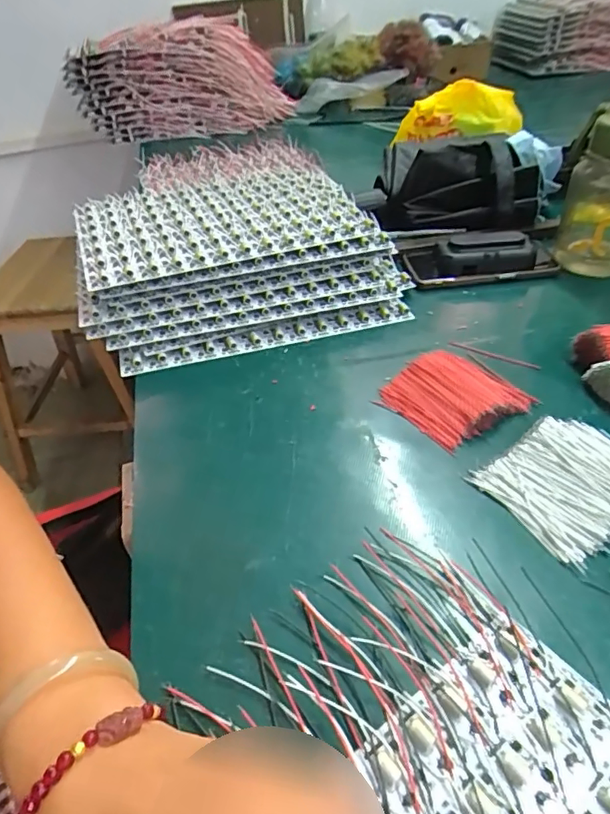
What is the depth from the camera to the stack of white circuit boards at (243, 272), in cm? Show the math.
Opposite edges: (76, 296), (387, 233)
Real span across the line of sight ≈ 35.6 cm
Span in the image = √((387 - 76)² + (296 - 233)²) = 317 px
Focal length ≈ 530 px
Depth = focal length · real span / span in the image = 530 · 35.6 / 317 = 59.5 cm
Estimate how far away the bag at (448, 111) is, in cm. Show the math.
Opposite edges: (398, 126), (522, 116)
Real span across the line of sight ≈ 19.6 cm
Span in the image = √((522 - 398)² + (126 - 116)²) = 124 px
Depth = focal length · real span / span in the image = 530 · 19.6 / 124 = 83.8 cm
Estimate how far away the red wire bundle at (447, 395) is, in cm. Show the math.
Opposite edges: (379, 391), (535, 401)
Real span across the line of sight ≈ 12.9 cm
Span in the image = √((535 - 379)² + (401 - 391)²) = 156 px
Depth = focal length · real span / span in the image = 530 · 12.9 / 156 = 43.8 cm
